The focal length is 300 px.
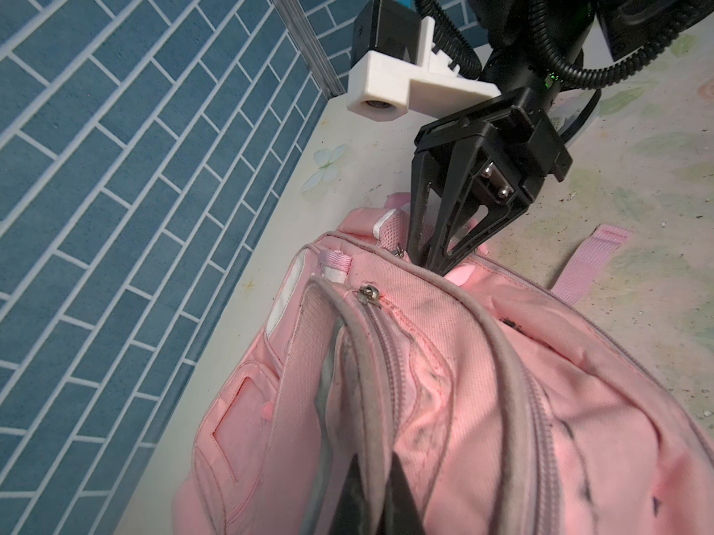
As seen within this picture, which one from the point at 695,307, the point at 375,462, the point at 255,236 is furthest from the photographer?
the point at 255,236

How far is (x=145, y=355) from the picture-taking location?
0.459 m

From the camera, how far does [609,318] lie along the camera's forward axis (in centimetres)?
23.9

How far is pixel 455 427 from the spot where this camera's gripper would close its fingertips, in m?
0.039

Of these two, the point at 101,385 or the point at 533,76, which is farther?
the point at 101,385

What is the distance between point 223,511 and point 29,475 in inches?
10.98

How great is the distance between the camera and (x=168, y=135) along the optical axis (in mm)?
484

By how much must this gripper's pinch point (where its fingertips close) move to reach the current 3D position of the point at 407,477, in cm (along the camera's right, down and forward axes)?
(1.3, 0.9, 0.8)

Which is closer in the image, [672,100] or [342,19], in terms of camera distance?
[672,100]

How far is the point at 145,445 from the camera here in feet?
1.506

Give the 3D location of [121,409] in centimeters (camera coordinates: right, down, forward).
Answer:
(-33.6, 19.0, 43.5)

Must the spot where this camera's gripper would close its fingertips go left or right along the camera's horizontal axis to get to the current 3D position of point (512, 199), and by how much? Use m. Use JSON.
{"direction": "right", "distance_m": 0.099}

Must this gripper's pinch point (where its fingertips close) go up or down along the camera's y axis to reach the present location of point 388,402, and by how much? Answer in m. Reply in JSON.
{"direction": "up", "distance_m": 0.017}

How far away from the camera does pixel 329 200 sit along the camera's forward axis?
0.527 metres

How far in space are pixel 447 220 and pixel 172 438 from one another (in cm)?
48.3

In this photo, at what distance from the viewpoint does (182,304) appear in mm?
500

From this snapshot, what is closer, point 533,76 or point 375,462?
point 375,462

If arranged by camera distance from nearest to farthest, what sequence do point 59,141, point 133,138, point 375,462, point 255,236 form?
point 375,462 < point 59,141 < point 133,138 < point 255,236

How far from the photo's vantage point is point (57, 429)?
38.2cm

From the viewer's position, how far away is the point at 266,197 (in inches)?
24.75

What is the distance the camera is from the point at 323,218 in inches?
20.14

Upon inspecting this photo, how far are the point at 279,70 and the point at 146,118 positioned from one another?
0.294 metres

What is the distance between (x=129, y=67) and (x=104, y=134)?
0.320ft

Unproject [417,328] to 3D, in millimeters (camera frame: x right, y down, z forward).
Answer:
(30, 29, 146)

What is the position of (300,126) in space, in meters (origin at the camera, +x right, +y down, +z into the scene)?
(-0.123, -0.287, 0.697)

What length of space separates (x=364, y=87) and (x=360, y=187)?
340 millimetres

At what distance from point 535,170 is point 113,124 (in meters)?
0.512
